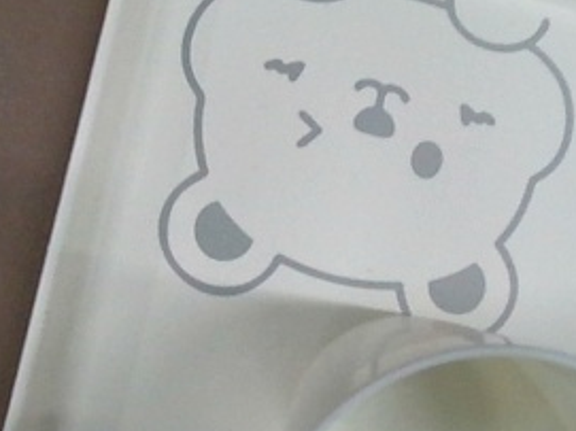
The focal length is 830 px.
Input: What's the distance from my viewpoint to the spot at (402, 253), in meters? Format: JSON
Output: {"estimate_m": 0.212}
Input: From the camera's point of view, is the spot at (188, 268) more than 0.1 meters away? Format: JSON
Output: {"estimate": true}
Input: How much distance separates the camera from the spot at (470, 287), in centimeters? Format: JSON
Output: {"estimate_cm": 21.3}
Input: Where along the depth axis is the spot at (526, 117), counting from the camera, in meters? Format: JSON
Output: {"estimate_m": 0.215}
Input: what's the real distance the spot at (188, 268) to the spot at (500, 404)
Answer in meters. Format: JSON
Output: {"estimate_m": 0.087}
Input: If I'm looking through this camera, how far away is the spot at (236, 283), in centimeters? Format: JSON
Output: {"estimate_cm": 20.9}
